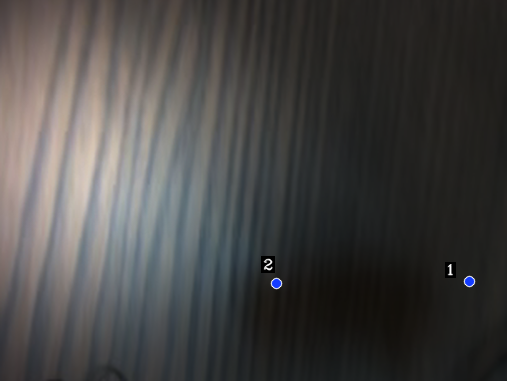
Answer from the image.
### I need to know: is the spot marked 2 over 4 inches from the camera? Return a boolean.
true

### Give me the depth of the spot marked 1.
I'd say 5.4 inches.

